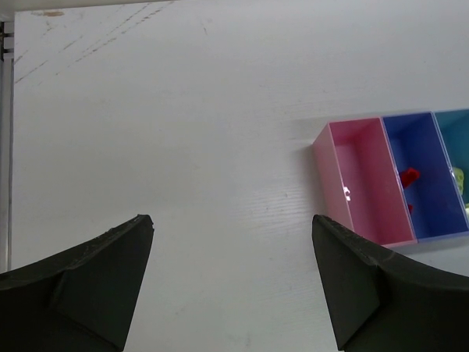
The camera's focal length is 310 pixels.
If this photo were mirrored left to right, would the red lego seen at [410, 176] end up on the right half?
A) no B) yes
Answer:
A) no
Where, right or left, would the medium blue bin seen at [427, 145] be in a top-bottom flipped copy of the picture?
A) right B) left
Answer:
A) right
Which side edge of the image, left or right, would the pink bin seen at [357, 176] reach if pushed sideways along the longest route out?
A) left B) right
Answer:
A) left
